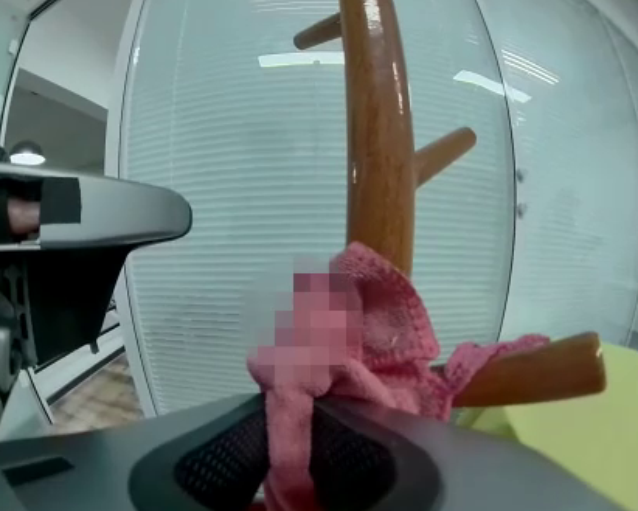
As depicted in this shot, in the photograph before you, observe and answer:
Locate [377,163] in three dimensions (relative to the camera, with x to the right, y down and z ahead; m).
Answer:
(0.031, -0.048, 0.119)

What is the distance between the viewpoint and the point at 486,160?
1.710ft

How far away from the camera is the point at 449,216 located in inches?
21.19

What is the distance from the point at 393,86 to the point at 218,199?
0.492m

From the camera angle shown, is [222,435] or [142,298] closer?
[222,435]

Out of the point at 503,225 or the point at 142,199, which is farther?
the point at 503,225

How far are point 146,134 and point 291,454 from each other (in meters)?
0.730

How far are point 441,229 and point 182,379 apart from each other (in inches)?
32.46

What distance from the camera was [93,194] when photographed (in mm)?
66

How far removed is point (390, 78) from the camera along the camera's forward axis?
120mm

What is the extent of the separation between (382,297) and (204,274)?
53.4 centimetres

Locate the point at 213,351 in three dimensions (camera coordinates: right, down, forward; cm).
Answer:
(-28.5, 26.1, 55.8)

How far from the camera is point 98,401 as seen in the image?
858mm

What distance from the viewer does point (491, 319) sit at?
56.8 cm

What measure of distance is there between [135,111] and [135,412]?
145.3 centimetres

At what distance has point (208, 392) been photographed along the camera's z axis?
1.874ft

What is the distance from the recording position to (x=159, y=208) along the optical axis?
0.094 meters

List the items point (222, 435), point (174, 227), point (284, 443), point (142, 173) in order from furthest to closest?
point (142, 173) > point (174, 227) > point (284, 443) > point (222, 435)

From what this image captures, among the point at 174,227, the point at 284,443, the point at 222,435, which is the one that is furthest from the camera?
the point at 174,227

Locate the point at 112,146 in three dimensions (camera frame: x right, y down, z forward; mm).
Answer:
(-542, -314, 465)

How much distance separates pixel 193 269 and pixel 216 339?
197 millimetres

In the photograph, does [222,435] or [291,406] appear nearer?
[222,435]

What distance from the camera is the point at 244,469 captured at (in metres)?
0.064
